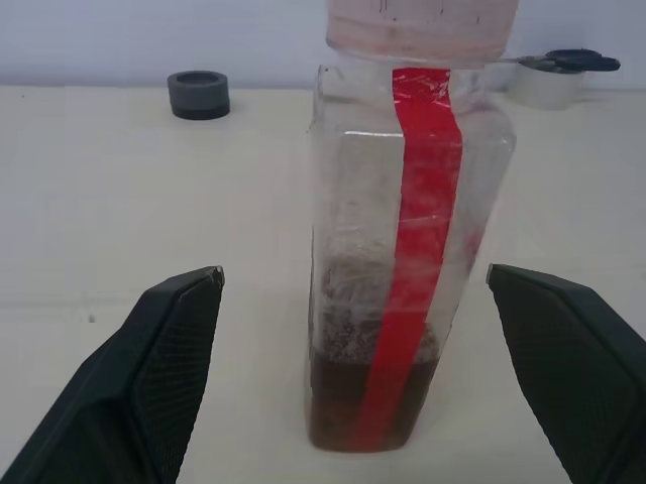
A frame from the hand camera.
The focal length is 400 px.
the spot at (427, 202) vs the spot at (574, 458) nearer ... The spot at (574, 458).
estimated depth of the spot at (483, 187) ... 9.1cm.
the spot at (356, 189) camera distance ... 9.0cm.
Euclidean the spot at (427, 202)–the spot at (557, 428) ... 5.2cm.
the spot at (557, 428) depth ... 7.4cm.
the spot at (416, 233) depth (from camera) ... 9.6cm.
